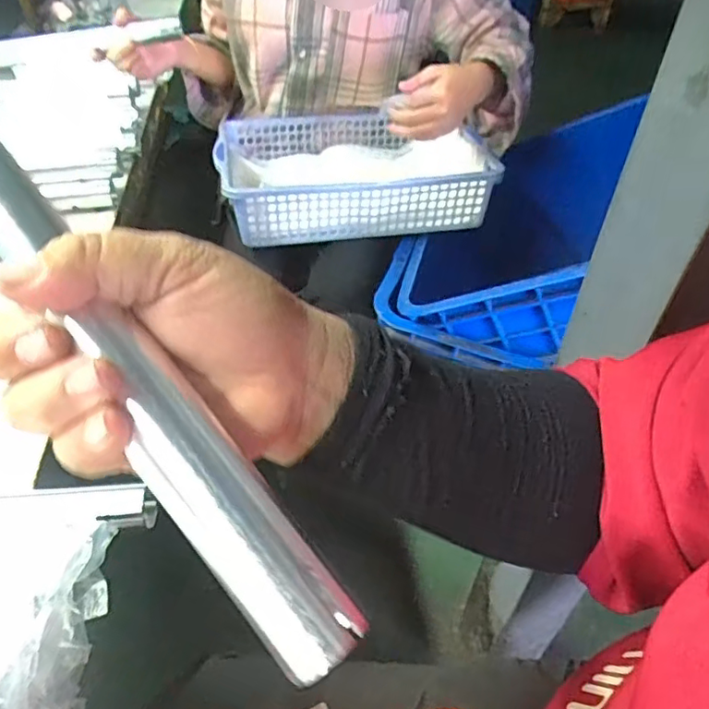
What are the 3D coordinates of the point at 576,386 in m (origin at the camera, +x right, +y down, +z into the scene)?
(0.116, 0.017, 0.302)

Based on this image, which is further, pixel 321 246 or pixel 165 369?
pixel 321 246

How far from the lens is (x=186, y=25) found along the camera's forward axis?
138.5cm

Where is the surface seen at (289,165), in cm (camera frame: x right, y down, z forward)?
(-10.1, -29.4, 90.2)

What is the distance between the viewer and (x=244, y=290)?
0.19 m

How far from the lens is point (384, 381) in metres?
0.22

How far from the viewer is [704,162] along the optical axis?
27.6 cm

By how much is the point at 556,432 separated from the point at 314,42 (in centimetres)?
75.0

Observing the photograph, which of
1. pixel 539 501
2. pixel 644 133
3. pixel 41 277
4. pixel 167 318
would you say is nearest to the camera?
pixel 41 277

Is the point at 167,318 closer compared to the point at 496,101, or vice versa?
the point at 167,318

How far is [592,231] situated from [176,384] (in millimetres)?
843

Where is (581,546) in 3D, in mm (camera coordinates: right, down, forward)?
(112, 95, 287)

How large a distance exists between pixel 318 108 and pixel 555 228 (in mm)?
415

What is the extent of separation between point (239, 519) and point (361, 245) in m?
0.65

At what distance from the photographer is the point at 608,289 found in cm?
36.3

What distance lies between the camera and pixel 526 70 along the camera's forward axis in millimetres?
762

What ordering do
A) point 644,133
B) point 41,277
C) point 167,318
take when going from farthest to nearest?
point 644,133 → point 167,318 → point 41,277

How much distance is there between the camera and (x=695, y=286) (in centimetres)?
30.1

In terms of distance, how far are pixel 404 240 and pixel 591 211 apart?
0.31m

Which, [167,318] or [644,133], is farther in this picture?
[644,133]

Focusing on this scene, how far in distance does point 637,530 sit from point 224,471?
0.19m

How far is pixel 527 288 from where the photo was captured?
61.0 centimetres

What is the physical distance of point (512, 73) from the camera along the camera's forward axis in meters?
0.75
